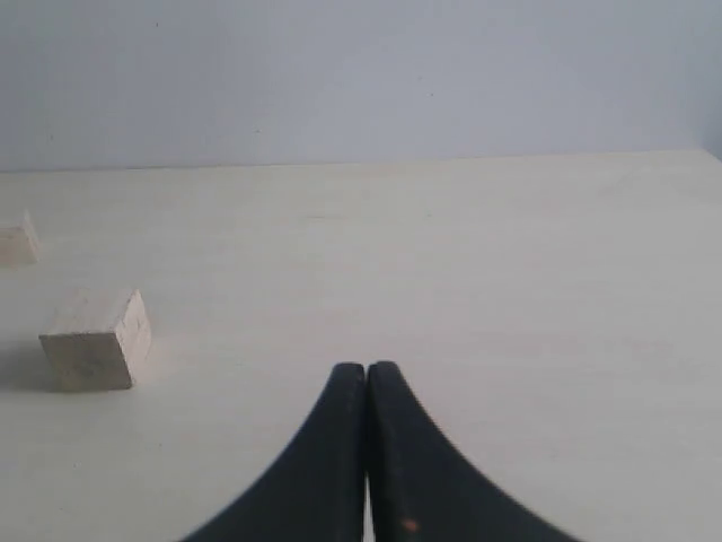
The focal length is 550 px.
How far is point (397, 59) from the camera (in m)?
0.64
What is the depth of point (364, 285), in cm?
47.5
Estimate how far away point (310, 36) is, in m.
0.62
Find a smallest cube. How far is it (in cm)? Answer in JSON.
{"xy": [96, 339], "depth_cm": 35.8}
